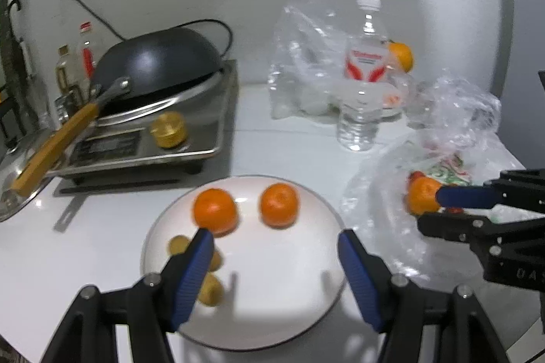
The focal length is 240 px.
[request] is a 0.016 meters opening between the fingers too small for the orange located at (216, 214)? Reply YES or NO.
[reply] YES
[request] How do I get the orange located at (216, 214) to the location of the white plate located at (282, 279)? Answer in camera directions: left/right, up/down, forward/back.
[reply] right by 0.058 meters, down by 0.053 meters and back by 0.017 meters
